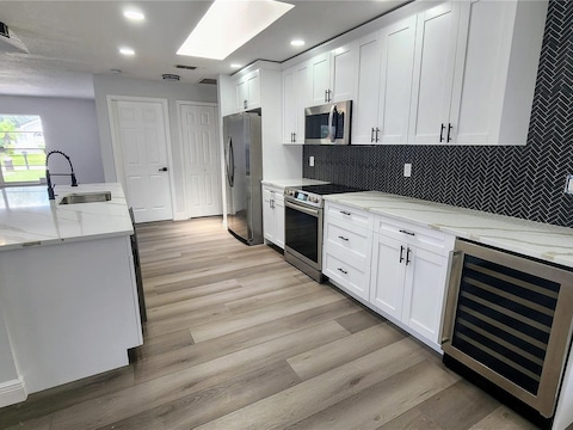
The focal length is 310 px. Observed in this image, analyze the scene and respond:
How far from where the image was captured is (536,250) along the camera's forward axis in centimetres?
144

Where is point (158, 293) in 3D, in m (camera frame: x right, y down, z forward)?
(-1.20, 0.73, 2.97)

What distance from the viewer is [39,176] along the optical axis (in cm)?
762

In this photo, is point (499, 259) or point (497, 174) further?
point (497, 174)

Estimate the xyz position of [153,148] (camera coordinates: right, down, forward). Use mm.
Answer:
(-2284, -1143, 5452)

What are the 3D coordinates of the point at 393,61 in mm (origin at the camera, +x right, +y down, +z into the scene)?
(844, -1207, 2441)

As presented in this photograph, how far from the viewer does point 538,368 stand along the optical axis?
1.49 meters

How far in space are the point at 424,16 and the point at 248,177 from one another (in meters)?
2.64

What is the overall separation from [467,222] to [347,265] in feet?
3.56

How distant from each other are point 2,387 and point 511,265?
8.85ft

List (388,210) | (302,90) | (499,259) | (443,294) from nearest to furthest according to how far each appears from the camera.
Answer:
(499,259)
(443,294)
(388,210)
(302,90)

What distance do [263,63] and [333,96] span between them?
1245 mm

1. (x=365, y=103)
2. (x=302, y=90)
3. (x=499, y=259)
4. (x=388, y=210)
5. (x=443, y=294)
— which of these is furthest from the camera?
(x=302, y=90)

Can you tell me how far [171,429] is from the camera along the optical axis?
156 centimetres

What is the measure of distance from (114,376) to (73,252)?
0.81 meters

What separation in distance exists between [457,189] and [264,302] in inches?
73.3

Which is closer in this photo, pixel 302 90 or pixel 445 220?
pixel 445 220

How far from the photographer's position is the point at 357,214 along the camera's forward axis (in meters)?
2.57

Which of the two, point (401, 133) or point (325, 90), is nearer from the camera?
point (401, 133)

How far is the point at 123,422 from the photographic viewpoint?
5.28 feet

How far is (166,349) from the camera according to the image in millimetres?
2169

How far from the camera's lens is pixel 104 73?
476cm

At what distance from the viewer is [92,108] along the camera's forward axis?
7.66 meters
